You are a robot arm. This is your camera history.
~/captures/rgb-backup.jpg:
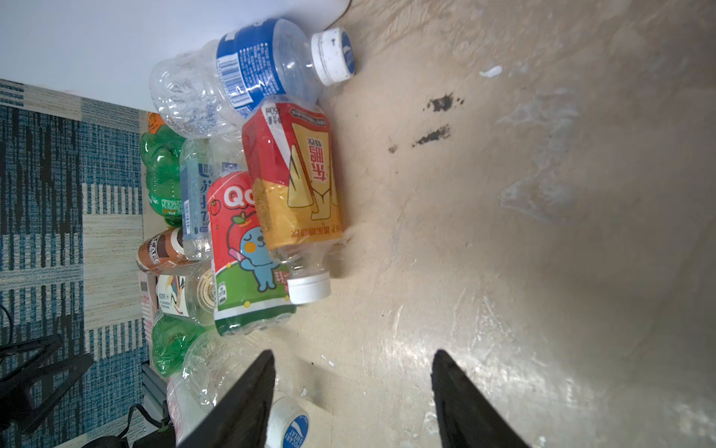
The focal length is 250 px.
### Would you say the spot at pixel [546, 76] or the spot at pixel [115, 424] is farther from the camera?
spot at pixel [115, 424]

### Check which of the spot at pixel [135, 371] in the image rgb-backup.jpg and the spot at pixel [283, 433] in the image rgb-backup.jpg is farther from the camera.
spot at pixel [135, 371] in the image rgb-backup.jpg

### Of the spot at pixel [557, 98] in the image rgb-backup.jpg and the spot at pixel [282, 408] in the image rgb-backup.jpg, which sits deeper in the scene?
spot at pixel [282, 408] in the image rgb-backup.jpg

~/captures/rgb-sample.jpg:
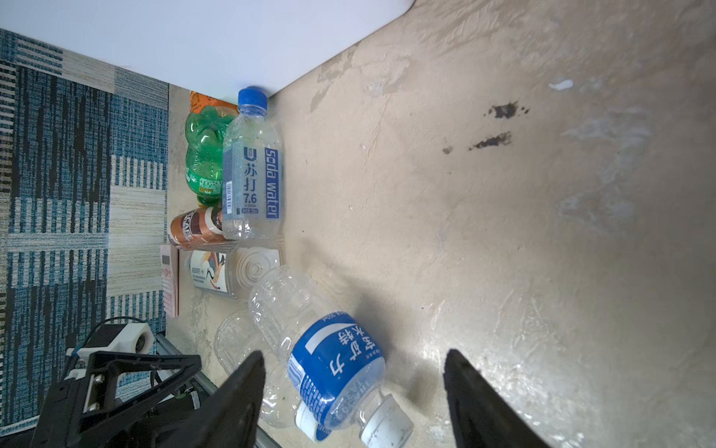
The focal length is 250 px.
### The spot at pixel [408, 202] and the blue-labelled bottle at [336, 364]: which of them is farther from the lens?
spot at pixel [408, 202]

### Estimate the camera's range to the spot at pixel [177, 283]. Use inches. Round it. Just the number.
22

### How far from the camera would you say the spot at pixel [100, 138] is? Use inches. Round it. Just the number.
24

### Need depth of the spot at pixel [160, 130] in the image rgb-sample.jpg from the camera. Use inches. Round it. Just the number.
27

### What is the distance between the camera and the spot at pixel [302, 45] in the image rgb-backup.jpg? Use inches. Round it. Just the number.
7

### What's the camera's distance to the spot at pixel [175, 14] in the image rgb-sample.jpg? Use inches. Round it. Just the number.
8

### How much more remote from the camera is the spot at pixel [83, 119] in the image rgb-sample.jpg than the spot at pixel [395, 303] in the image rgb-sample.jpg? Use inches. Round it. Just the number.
15

